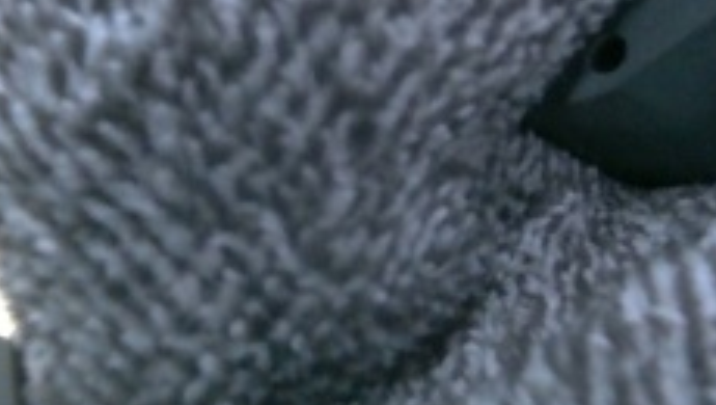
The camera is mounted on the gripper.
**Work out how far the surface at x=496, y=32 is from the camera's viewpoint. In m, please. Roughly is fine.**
0.05 m

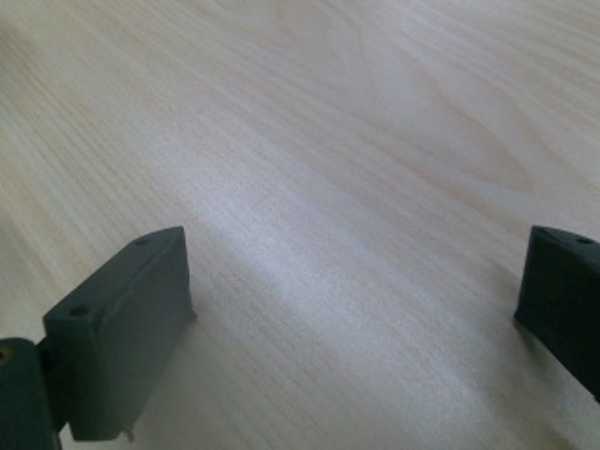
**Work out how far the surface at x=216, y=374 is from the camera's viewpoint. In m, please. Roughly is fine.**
0.10 m

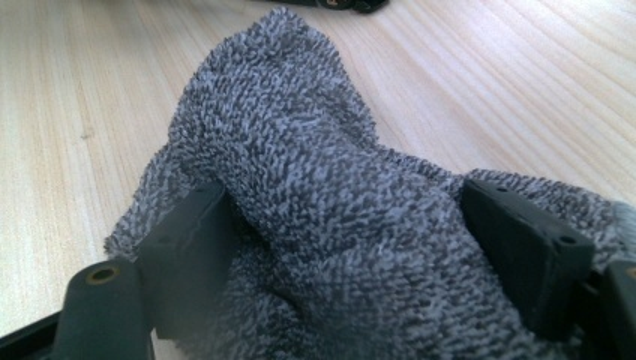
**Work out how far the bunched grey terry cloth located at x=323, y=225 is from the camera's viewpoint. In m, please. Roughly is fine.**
0.08 m

